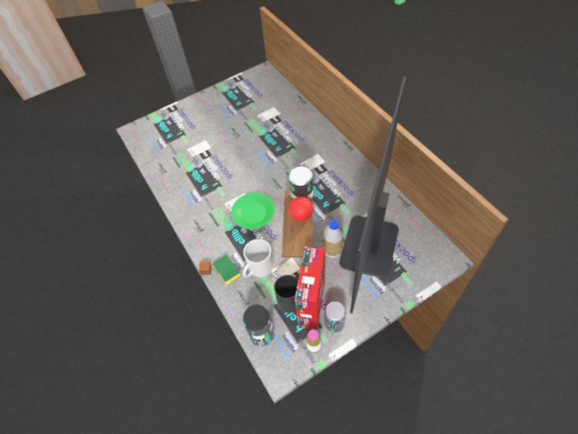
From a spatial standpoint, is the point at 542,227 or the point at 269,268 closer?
the point at 269,268

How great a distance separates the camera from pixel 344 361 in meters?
2.216

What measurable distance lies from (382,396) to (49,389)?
1.684 meters

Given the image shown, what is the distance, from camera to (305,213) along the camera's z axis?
135.8 cm

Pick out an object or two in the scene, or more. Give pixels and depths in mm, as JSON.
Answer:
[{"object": "bottle", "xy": [313, 341], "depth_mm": 1247}, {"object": "jar", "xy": [334, 317], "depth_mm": 1268}, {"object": "block", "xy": [205, 267], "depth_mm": 1468}, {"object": "mug", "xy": [257, 254], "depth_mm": 1517}]

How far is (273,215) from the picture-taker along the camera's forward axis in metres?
1.585

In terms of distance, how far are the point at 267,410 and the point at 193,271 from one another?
889 millimetres

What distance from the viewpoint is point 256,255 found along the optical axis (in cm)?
151.6

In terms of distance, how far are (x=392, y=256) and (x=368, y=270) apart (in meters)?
0.101

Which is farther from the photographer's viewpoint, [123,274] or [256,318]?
[123,274]

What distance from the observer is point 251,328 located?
1.221m

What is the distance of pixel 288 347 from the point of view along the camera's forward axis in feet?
4.377

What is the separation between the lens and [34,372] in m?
2.293

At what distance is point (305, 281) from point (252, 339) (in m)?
0.258

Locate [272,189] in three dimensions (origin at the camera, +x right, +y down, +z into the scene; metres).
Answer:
(-0.062, -0.107, 1.679)

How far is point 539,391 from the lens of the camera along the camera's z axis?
2.076 metres

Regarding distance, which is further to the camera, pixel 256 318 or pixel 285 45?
pixel 285 45

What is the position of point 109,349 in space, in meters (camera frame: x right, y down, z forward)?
(-0.960, 0.705, 2.335)
